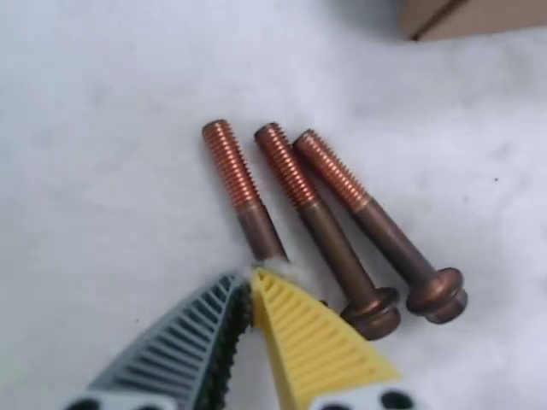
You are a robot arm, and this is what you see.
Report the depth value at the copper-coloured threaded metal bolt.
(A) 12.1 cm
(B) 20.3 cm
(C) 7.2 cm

A

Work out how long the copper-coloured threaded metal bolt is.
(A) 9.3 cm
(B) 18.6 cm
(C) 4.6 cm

C

